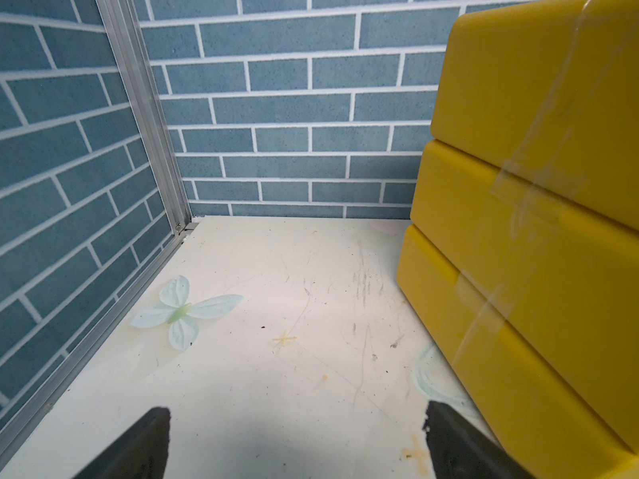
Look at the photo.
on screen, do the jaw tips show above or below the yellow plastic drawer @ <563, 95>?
Below.

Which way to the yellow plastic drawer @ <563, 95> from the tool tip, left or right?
Right.

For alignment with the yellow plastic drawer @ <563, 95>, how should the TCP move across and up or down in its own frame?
Right: 0.123 meters and up: 0.094 meters.

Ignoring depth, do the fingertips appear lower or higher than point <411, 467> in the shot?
Higher.

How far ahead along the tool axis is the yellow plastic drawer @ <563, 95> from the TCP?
0.080 meters.

